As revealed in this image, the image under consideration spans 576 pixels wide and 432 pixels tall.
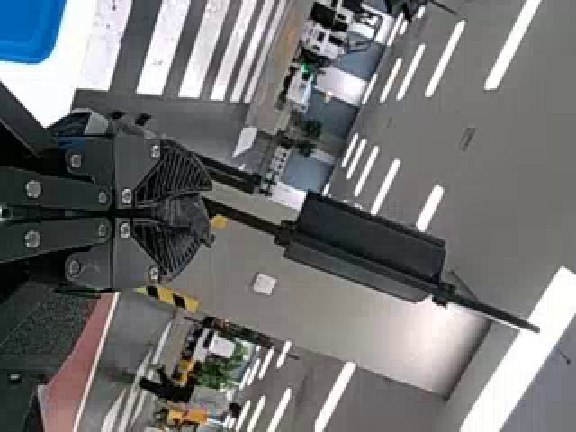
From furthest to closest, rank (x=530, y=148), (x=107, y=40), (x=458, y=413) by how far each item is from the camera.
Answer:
(x=530, y=148) → (x=458, y=413) → (x=107, y=40)

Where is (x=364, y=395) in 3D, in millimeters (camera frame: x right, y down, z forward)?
(826, 1926, 4114)

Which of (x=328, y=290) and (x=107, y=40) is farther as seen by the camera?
(x=328, y=290)

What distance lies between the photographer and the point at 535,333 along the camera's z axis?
2.131m

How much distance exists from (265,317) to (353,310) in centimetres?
60.5

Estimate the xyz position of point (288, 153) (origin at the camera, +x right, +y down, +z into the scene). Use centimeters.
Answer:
(4.1, -137.0, 863.2)

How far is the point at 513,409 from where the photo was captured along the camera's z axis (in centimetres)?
213.9

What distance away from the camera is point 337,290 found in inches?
103.06

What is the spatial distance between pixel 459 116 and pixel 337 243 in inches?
145.11

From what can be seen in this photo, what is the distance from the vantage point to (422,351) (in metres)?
2.654

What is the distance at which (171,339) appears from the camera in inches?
280.76

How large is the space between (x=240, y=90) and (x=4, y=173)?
5.360 metres

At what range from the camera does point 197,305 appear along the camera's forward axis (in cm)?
269.8

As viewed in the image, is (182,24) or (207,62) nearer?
(182,24)

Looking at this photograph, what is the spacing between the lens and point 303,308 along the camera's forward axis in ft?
8.704

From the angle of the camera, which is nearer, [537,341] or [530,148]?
[537,341]

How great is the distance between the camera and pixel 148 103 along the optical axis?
2.655 meters

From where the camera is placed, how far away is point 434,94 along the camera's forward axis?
19.237 ft

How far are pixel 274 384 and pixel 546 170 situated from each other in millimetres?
6281

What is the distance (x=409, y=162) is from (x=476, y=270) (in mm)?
3161

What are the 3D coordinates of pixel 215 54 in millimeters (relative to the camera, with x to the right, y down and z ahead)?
(-653, -1468, 3602)

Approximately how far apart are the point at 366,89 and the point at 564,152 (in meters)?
7.237

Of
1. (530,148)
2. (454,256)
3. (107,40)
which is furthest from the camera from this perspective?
(454,256)
